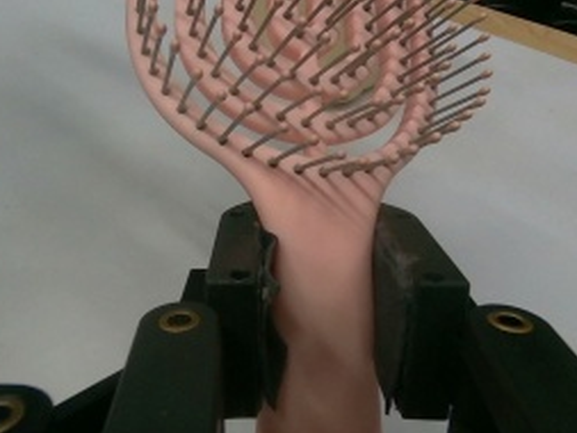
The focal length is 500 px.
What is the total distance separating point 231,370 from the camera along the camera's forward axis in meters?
0.07

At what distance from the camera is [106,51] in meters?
0.35

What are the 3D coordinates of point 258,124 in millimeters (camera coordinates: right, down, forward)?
(-5, -15, 79)

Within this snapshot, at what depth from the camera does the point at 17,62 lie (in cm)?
33.6

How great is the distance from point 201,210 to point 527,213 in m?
0.16

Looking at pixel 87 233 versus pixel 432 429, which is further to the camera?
pixel 87 233

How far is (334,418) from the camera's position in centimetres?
8.2

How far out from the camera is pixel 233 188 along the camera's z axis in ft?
0.84

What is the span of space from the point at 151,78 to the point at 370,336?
57mm

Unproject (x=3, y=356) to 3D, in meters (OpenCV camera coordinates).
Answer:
(-0.109, 0.054, 0.184)

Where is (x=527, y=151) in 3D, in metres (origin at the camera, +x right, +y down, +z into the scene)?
(0.136, -0.037, 0.288)

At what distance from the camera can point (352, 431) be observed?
8.2 centimetres

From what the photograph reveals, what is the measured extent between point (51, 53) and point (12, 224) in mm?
170

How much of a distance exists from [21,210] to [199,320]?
20.7 cm

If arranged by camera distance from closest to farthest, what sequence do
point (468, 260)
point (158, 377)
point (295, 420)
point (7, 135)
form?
point (158, 377) < point (295, 420) < point (468, 260) < point (7, 135)

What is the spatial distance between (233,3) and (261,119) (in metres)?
0.02

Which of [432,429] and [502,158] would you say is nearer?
[432,429]

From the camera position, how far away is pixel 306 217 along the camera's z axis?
3.01 inches

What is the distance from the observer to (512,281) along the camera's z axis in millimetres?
222

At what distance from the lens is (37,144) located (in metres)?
0.27

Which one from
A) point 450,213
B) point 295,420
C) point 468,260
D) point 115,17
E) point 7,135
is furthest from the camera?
point 115,17

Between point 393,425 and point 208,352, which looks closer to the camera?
point 208,352

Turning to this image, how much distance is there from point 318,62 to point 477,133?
244 mm
